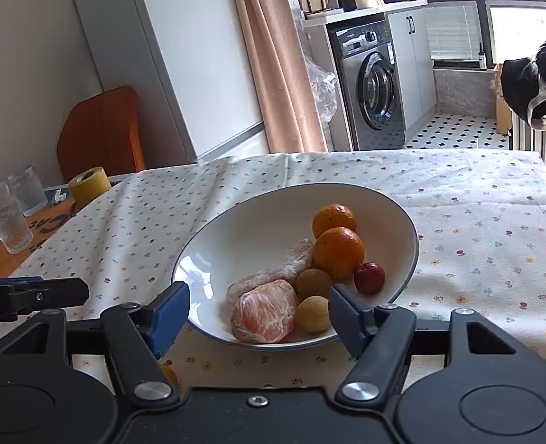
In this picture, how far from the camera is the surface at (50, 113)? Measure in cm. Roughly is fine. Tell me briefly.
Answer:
The surface at (50, 113) lies at roughly 119 cm from the camera.
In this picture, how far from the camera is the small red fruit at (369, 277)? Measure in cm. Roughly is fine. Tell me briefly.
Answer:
The small red fruit at (369, 277) lies at roughly 26 cm from the camera.
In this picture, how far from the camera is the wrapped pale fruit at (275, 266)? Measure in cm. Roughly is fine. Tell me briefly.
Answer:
The wrapped pale fruit at (275, 266) lies at roughly 30 cm from the camera.
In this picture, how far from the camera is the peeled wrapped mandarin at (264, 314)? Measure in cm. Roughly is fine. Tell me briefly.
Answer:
The peeled wrapped mandarin at (264, 314) lies at roughly 22 cm from the camera.
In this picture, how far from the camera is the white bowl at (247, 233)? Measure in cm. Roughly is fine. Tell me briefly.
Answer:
The white bowl at (247, 233) lies at roughly 36 cm from the camera.
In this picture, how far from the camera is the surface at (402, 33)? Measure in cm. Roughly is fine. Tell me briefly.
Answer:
The surface at (402, 33) lies at roughly 194 cm from the camera.
